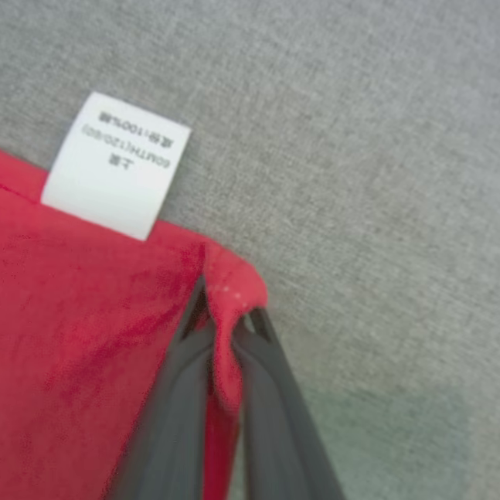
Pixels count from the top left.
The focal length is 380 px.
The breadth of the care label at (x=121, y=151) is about three centimetres.
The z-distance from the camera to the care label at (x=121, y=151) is nine centimetres.
